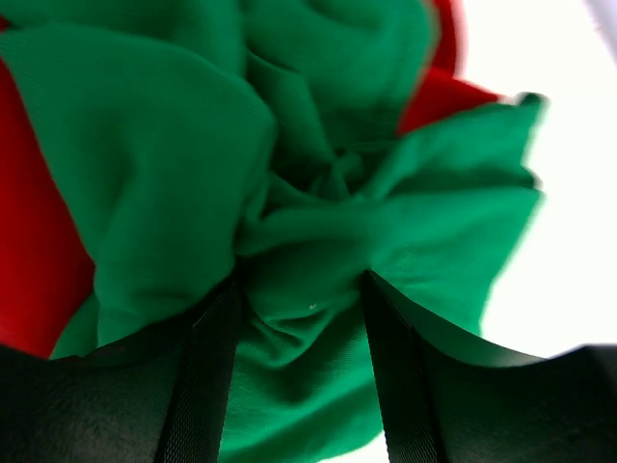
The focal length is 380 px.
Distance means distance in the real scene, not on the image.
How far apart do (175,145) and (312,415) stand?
11.7 centimetres

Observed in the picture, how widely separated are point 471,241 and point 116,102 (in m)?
0.142

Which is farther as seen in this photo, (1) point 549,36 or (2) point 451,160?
(1) point 549,36

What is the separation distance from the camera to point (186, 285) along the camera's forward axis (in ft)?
0.391

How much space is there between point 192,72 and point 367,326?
0.100 meters

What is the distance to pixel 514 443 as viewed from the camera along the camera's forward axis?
49 mm

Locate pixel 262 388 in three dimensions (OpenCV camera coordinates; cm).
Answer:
(-1.8, 5.8, 14.2)

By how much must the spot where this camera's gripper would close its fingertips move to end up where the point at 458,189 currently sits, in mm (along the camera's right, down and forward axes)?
(64, -36, 4)

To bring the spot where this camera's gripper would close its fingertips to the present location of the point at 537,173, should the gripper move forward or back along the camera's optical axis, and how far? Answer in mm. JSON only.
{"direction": "forward", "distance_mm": 190}

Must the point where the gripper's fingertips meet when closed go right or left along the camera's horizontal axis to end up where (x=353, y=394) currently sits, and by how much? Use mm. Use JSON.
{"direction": "right", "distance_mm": 22}

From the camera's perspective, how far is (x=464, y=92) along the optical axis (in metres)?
0.162

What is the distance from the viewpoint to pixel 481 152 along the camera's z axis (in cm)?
15.6

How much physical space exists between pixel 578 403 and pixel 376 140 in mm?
136

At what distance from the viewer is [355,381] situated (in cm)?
15.2

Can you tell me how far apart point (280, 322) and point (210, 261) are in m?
0.035

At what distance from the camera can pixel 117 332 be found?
0.118 m

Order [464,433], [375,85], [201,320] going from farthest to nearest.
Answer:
1. [375,85]
2. [201,320]
3. [464,433]

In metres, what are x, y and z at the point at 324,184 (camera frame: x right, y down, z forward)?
(0.006, -0.018, 0.142)

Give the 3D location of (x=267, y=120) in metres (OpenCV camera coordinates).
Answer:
(-0.013, -0.036, 0.121)

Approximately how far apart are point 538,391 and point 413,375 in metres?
0.039

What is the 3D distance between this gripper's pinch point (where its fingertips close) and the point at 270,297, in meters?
0.022

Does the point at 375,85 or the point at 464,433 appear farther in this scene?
the point at 375,85

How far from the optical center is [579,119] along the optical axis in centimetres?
33.4

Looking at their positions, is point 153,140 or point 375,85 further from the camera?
point 375,85

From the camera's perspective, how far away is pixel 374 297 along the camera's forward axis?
4.82 inches

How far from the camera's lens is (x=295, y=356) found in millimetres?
142

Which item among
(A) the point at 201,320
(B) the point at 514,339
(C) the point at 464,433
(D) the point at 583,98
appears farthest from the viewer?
(B) the point at 514,339
